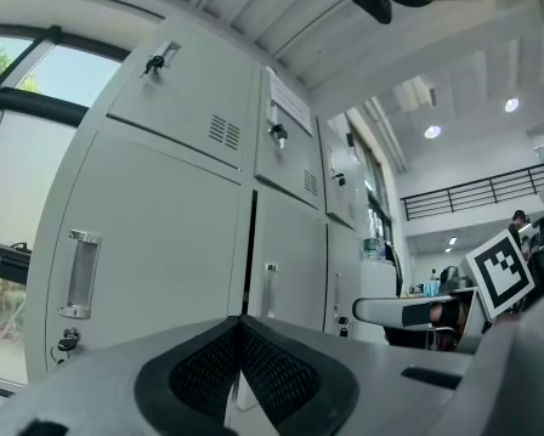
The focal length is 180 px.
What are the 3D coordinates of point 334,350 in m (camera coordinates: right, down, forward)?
(0.030, 0.058, 0.072)

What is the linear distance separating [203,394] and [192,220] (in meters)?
0.24

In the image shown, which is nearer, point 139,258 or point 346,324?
point 139,258

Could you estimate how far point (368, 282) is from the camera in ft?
2.36

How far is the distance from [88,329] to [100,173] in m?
0.21

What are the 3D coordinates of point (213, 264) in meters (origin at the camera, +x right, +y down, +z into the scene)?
(-0.092, 0.074, 0.275)

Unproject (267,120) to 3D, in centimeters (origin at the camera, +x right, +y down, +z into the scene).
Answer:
(-0.4, -24.5, 44.0)

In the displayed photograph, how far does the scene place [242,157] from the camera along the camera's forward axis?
0.36 metres

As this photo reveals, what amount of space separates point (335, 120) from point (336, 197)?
2108 millimetres

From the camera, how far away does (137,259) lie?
0.19m

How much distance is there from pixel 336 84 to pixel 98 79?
1827 mm

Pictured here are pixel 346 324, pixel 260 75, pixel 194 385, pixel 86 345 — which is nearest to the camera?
pixel 194 385

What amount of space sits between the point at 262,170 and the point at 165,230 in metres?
0.24

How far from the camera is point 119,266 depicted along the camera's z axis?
0.574 feet

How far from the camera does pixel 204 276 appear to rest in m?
0.26

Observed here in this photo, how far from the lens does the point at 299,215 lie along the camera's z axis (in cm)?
46.1

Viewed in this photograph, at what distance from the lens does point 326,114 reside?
1630 millimetres

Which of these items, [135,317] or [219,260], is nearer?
[135,317]

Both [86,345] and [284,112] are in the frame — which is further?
[284,112]

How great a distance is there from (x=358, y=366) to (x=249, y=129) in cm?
43.5

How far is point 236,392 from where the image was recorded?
0.795 ft

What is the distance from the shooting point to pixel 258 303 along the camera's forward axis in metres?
0.31

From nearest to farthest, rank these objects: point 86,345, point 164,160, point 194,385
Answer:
1. point 194,385
2. point 86,345
3. point 164,160
